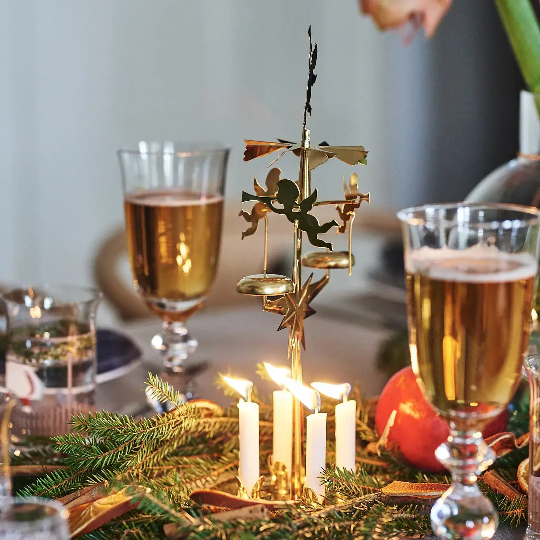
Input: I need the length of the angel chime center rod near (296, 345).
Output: 22.6 cm
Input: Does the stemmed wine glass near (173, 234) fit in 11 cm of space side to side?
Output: yes
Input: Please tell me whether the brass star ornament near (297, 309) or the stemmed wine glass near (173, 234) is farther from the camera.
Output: the stemmed wine glass
